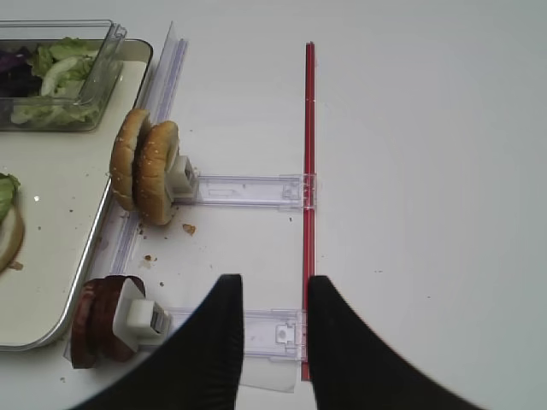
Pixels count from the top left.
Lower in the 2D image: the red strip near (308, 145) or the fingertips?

The fingertips.

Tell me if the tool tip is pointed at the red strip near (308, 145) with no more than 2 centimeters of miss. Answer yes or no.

No.

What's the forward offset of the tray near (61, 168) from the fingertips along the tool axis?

30.6 centimeters.

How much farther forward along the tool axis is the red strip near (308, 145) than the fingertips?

32.5 centimeters.

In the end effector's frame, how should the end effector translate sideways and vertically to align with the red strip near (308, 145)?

Right by 3.7 centimeters, then down by 4.1 centimeters.

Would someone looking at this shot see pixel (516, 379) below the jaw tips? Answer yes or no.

Yes.

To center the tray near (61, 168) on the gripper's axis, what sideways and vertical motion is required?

Left by 21.4 centimeters, then down by 6.0 centimeters.

